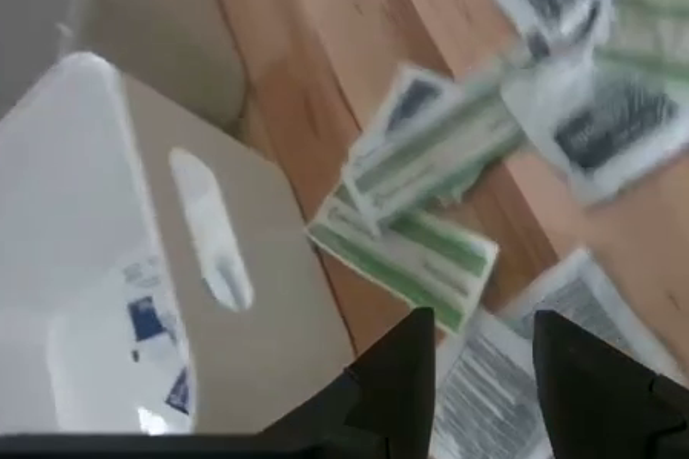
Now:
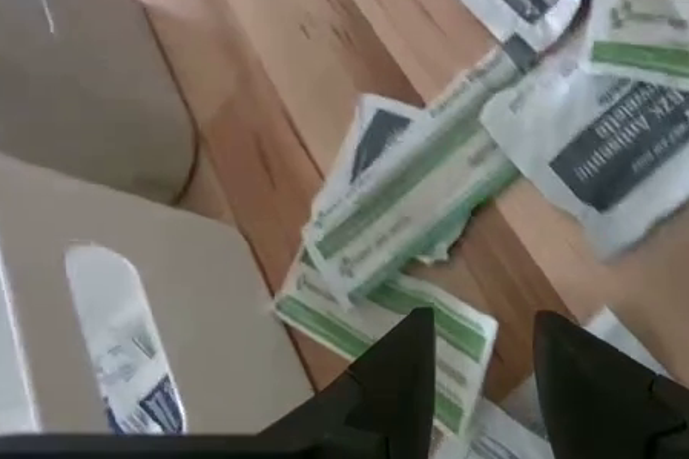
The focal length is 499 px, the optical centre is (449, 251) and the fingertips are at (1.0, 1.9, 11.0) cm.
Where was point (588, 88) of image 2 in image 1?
[588, 79]
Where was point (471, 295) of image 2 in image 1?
[476, 230]
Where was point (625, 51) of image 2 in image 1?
[618, 54]
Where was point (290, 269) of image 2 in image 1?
[325, 200]
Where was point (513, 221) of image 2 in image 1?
[516, 176]
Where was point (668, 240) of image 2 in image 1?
[633, 199]
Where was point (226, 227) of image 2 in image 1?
[268, 163]
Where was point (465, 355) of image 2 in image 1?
[468, 272]
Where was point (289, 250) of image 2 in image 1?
[325, 185]
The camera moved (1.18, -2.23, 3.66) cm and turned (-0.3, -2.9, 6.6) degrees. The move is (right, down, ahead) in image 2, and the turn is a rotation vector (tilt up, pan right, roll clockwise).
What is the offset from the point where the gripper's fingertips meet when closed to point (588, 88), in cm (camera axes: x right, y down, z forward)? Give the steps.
Same point in image 1: (588, 79)
Lens distortion: small
Corrected for the turn = (588, 79) rotated by (0.3, 2.9, -6.6) degrees = (595, 57)
Shift in y = 57 - 88 = -31 px
Pixels from centre = 57 - 251 = -194 px
Depth = (focal length · move down - pixels from centre · move ahead) / shift = (499 · (-2.23) - (-194) · 3.66) / (-31) = (-1112.77 - (-710.04)) / (-31) = -402.73 / (-31) = 13.0 cm
Right of the camera = (x - centre x) · depth / focal length = (588 - 449) · 13.0 / 499 = 3.6 cm
Down from the camera = (y - centre y) · depth / focal length = (88 - 251) · 13.0 / 499 = -4.2 cm
Offset = (right, down, depth) - fingertips = (3.6, -4.2, 13.0) - (1.0, 1.9, 11.0) = (2.6, -6.1, 2.0) cm
Between the fingers? no
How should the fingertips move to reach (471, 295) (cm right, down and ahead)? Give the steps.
Same point in image 1: (476, 230)
Lens distortion: small
Corrected for the turn = (476, 230) rotated by (0.3, 2.9, -6.6) degrees = (499, 223)
Shift in y = 223 - 295 = -72 px
Pixels from centre = 223 - 251 = -28 px
Depth = (focal length · move down - pixels from centre · move ahead) / shift = (499 · (-2.23) - (-28) · 3.66) / (-72) = (-1112.77 - (-102.48)) / (-72) = -1010.29 / (-72) = 14.0 cm
Right of the camera = (x - centre x) · depth / focal length = (471 - 449) · 14.0 / 499 = 0.6 cm
Down from the camera = (y - centre y) · depth / focal length = (295 - 251) · 14.0 / 499 = 1.2 cm
Offset = (right, down, depth) - fingertips = (0.6, 1.2, 14.0) - (1.0, 1.9, 11.0) = (-0.4, -0.7, 3.0) cm
Between the fingers? no
